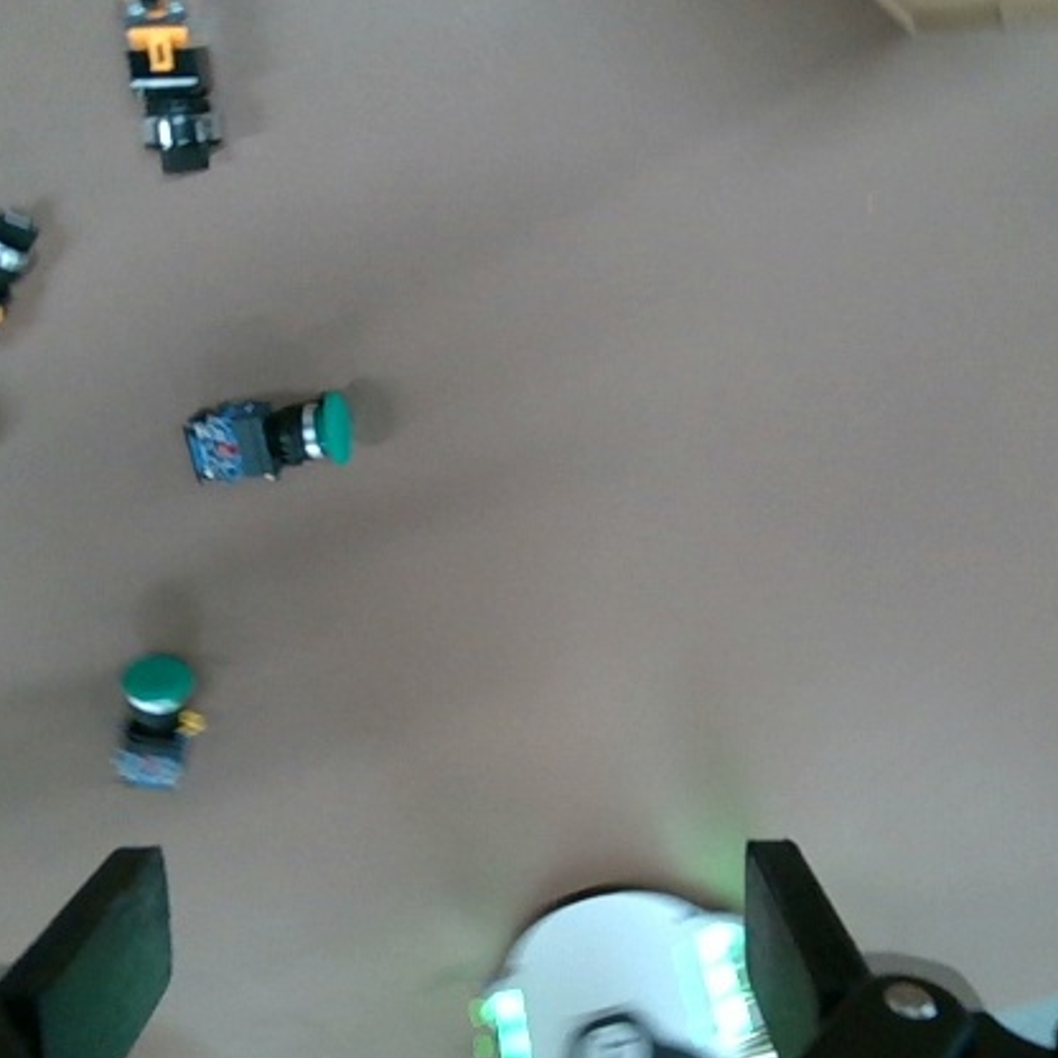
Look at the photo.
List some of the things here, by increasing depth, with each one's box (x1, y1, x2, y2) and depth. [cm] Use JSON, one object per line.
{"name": "small toy robot", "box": [186, 392, 354, 483], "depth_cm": 50.0}
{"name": "small toy robot", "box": [114, 654, 206, 791], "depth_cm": 57.2}

